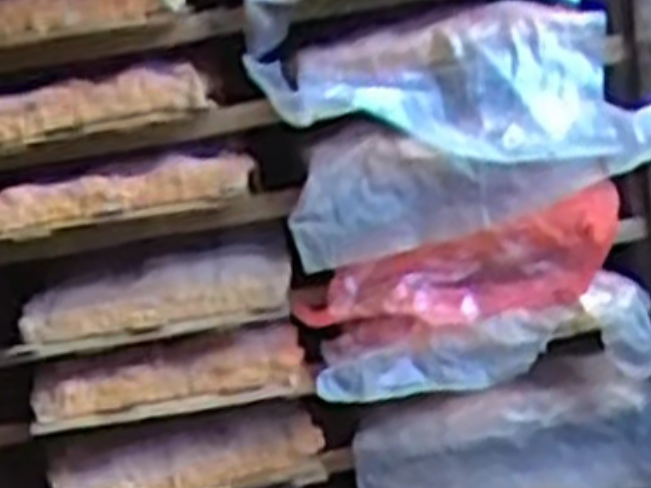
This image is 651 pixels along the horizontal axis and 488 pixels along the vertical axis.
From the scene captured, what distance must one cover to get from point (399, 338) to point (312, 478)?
12.9cm

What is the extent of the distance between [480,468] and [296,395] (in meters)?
0.165

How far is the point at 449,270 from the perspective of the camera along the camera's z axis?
1017 millimetres

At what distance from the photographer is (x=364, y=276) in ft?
3.184

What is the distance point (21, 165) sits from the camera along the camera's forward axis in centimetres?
97.2

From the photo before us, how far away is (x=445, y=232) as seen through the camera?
1005 millimetres

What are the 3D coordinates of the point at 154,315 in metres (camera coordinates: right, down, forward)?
(-0.130, 0.055, 0.972)

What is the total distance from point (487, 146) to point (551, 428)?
0.245m

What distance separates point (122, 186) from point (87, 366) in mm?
147

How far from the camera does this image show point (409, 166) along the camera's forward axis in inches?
38.14

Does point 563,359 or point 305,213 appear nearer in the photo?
point 305,213

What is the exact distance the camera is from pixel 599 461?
1.072 m

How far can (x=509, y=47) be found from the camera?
1.017 m

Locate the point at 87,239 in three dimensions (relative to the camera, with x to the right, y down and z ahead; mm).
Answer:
(-181, -3, 971)

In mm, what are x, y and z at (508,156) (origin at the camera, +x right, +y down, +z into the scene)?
(141, -67, 987)

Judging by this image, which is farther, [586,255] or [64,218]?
[586,255]

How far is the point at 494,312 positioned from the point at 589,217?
114 millimetres

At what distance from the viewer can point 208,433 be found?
0.999 metres

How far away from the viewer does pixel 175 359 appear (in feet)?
3.222

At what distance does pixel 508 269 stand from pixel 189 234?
0.854ft
